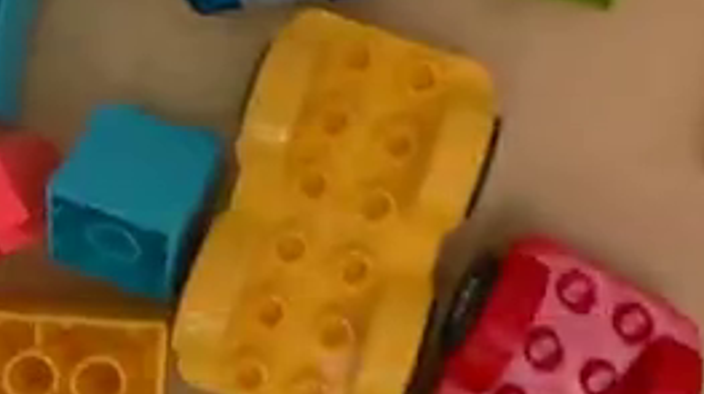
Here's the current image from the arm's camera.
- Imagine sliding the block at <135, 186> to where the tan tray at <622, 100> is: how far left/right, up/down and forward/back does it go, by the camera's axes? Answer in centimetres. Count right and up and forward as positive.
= 11.9, 1.9, 3.0
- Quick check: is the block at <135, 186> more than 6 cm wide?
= no
